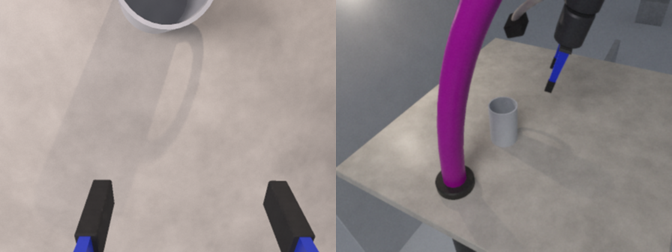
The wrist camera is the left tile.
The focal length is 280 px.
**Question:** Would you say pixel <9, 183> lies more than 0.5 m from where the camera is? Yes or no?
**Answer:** no

